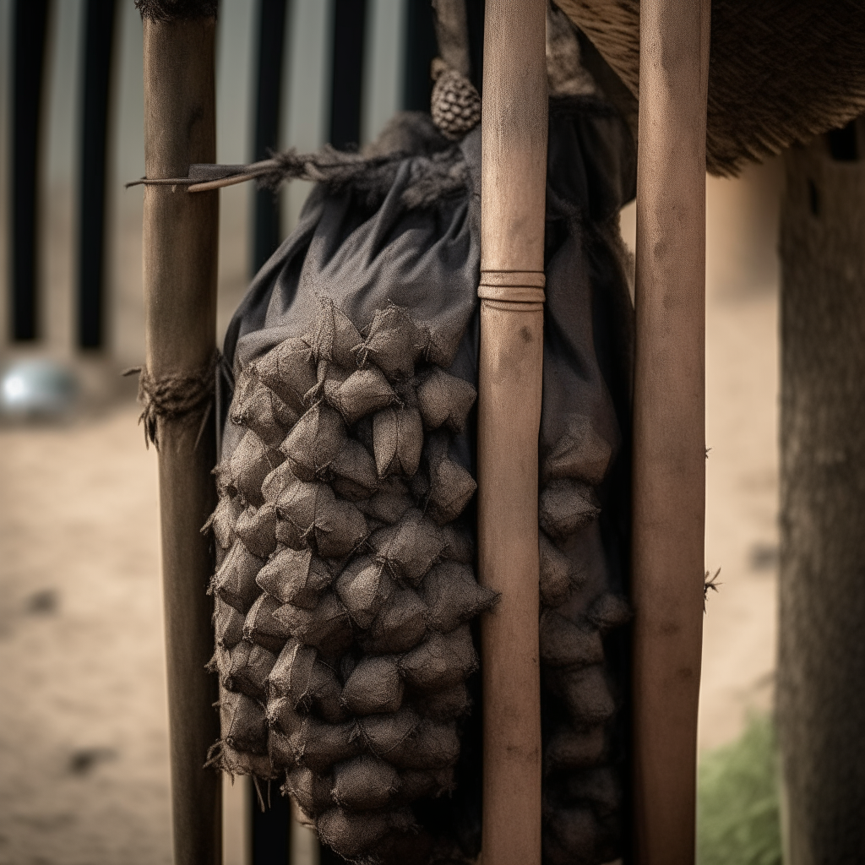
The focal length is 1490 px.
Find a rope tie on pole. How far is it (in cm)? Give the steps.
Pixel: (175, 397)
Edges: (138, 418), (215, 380)
Span in pixels = sqrt((215 - 138)^2 + (418 - 380)^2) = 86 px
True span ≈ 6.3 cm
Distance = focal length * true span / span in pixels = 1490 * 6.3 / 86 = 109.2 cm
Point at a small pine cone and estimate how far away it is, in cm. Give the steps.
Pixel: (455, 105)
Edges: (449, 69), (459, 138)
Span in pixels = sqrt((459 - 449)^2 + (138 - 69)^2) = 70 px
True span ≈ 5.0 cm
Distance = focal length * true span / span in pixels = 1490 * 5.0 / 70 = 106.4 cm
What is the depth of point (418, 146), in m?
1.122
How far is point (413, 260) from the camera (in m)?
1.000
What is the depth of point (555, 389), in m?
0.995
